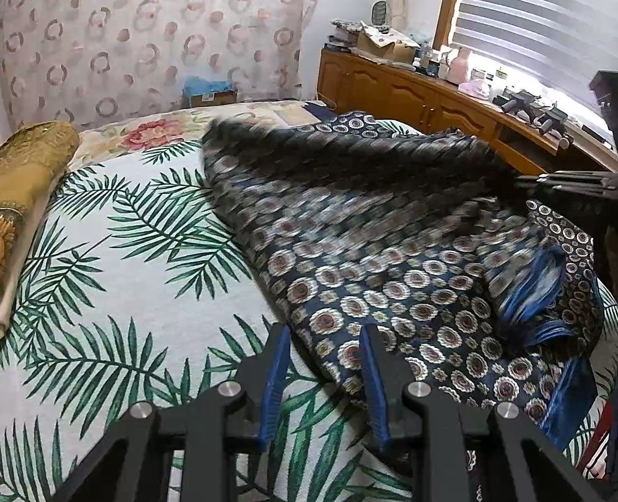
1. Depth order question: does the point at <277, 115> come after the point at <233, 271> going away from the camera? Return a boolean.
True
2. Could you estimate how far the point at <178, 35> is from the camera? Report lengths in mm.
Around 1390 mm.
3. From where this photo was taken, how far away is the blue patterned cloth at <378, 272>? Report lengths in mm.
Its depth is about 185 mm.
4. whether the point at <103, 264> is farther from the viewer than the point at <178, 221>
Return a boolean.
False
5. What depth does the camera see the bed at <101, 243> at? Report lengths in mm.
206 mm or so.
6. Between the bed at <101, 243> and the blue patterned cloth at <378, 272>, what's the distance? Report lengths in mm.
The distance is about 219 mm.
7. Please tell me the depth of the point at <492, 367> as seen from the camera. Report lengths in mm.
I'd say 140 mm.
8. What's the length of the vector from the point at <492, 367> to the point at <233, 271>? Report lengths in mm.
It comes to 178 mm.
